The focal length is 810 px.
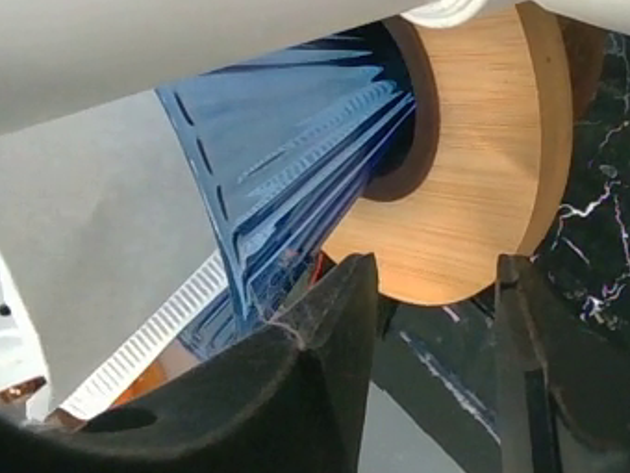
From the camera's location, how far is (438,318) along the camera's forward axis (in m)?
0.464

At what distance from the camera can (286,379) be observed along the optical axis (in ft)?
0.309

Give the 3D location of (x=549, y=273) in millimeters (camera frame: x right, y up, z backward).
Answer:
(112, -18, -374)

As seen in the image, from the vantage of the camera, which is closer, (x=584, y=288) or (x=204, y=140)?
(x=204, y=140)

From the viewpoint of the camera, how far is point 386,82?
18.5 centimetres

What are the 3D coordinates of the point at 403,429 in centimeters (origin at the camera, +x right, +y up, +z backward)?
(6.0, -12.7, -54.1)

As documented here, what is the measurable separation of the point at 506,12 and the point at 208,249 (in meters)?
0.077

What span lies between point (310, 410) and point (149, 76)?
0.154 feet

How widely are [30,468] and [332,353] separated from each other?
0.077m

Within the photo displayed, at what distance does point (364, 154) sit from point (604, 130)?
171mm

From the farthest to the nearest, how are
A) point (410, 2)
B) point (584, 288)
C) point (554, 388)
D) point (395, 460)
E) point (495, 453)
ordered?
point (395, 460) → point (495, 453) → point (584, 288) → point (410, 2) → point (554, 388)

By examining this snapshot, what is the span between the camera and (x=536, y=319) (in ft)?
0.344

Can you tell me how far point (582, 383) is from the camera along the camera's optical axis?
81 millimetres

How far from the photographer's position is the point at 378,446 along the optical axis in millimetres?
575

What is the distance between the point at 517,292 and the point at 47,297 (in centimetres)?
9.2

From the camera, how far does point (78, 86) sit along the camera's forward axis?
0.097 metres

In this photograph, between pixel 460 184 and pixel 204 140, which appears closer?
pixel 204 140

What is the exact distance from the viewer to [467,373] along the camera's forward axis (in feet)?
1.511

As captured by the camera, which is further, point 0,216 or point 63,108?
point 0,216

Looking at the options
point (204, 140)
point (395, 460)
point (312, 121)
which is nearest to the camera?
point (204, 140)

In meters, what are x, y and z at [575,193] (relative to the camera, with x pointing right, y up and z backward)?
(0.115, 0.018, -0.342)

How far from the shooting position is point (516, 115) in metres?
0.164

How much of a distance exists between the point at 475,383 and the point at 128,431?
1.332 feet
